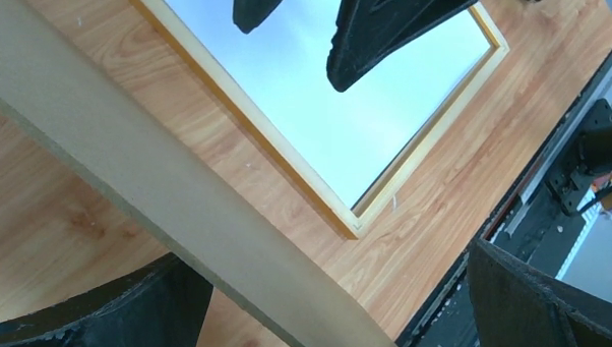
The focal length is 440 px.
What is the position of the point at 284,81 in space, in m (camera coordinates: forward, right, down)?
(0.428, -0.020, -0.087)

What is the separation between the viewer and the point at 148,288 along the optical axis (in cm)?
9.9

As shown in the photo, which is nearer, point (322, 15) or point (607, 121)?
point (322, 15)

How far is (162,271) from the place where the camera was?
0.11 metres

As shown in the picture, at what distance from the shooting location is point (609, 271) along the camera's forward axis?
0.61 metres

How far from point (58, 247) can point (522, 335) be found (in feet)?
1.11

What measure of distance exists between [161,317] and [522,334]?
3.36 inches

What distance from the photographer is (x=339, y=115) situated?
0.45 m

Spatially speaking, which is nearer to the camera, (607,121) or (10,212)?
(10,212)

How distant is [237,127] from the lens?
408mm

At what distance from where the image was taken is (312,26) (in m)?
0.45

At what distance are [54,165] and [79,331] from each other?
313mm

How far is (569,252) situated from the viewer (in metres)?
0.57

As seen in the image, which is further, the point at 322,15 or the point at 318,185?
the point at 322,15

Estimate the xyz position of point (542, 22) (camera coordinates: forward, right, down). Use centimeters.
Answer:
(61.3, 34.1, -21.7)

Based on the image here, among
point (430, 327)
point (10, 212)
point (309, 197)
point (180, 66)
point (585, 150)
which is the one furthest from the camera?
point (585, 150)

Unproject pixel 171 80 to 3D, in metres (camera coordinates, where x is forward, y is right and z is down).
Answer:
(0.390, -0.114, -0.079)

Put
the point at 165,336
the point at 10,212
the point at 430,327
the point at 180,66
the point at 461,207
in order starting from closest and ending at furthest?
the point at 165,336 < the point at 10,212 < the point at 180,66 < the point at 430,327 < the point at 461,207

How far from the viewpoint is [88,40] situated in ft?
1.21

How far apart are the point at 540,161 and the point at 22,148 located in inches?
22.77

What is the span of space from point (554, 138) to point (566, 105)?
0.06 meters

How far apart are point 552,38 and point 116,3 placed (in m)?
0.57

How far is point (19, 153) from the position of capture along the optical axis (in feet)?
1.11
